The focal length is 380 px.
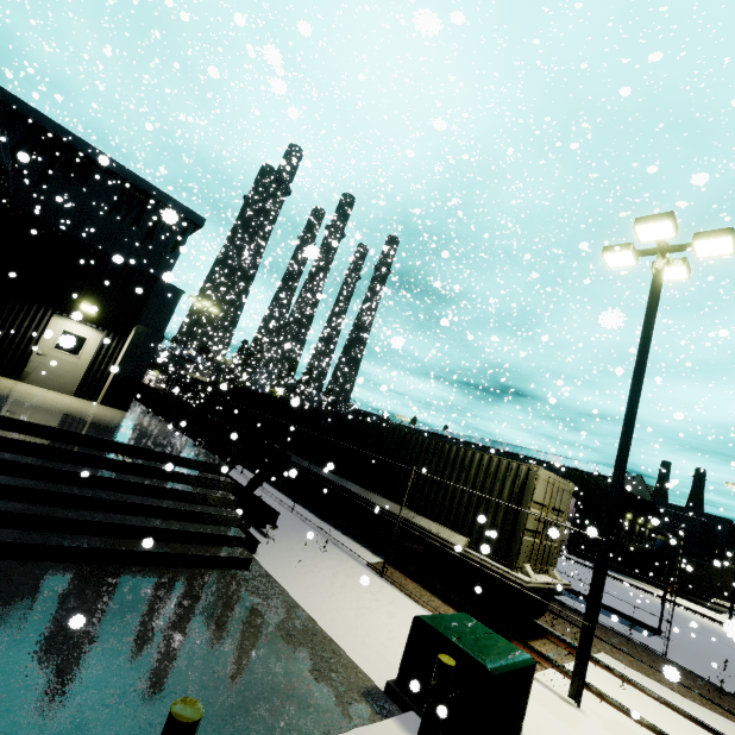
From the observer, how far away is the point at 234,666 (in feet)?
16.1

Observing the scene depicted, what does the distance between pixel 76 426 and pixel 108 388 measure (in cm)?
579

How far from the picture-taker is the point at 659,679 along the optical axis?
9.92 m

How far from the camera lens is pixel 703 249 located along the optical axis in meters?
8.60

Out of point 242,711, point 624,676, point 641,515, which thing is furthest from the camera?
point 641,515

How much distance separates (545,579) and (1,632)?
34.9 feet

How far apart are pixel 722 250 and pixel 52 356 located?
1894cm

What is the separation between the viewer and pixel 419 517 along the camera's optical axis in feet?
38.4

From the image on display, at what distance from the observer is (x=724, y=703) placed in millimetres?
9956

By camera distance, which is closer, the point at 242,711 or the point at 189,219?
the point at 242,711

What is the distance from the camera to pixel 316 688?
507 cm

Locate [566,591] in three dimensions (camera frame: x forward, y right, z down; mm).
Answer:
(20168, 10445, 11803)

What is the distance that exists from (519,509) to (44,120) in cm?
3309

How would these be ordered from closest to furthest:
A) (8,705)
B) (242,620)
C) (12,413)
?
1. (8,705)
2. (242,620)
3. (12,413)

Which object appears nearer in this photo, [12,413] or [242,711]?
[242,711]

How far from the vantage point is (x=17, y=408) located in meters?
8.11

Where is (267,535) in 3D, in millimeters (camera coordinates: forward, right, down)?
(10886, -2894, 4838)

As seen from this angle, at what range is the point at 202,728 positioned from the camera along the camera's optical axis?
3.85 meters

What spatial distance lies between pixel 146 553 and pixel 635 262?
41.2 ft

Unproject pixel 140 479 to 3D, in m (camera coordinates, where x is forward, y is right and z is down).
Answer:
(8.04, -4.83, 2.40)

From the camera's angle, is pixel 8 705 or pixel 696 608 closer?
pixel 8 705

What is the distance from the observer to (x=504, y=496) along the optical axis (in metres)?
10.3

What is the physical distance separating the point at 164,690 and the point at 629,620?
20.4m
